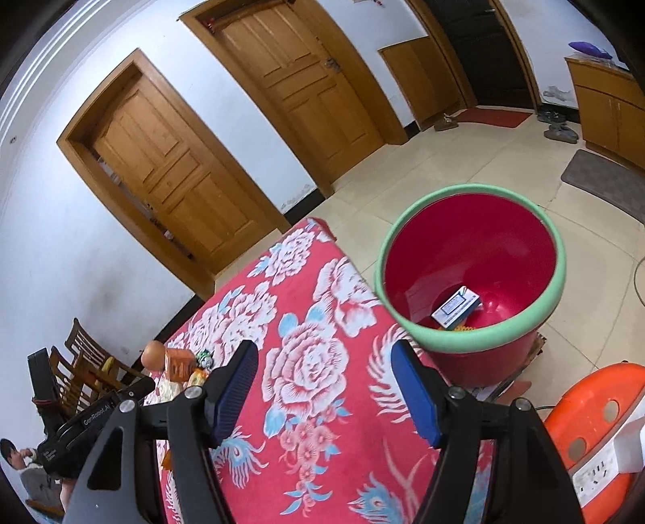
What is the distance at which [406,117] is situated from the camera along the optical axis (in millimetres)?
1802

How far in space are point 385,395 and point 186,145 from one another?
2092mm

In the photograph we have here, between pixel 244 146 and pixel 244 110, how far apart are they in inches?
11.05

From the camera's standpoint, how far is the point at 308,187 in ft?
6.087

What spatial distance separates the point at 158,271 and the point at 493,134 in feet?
9.214

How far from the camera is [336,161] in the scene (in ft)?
6.661

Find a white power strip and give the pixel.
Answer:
(601, 476)

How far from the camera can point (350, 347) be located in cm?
23.8

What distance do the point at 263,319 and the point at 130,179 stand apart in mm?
2157

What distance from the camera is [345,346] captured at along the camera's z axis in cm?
24.3

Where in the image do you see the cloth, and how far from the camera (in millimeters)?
(311, 363), 252 millimeters

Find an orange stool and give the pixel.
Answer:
(593, 419)

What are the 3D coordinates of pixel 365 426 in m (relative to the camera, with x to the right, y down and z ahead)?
(0.034, 0.119, 0.174)

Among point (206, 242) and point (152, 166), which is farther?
point (206, 242)

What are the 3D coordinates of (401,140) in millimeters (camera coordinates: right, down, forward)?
(707, -1260, 1897)

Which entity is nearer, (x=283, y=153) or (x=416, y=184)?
(x=416, y=184)

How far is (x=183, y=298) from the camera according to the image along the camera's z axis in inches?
74.71

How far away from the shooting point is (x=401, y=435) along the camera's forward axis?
0.504 feet

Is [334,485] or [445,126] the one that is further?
[445,126]

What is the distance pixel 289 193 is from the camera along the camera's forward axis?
1.824m
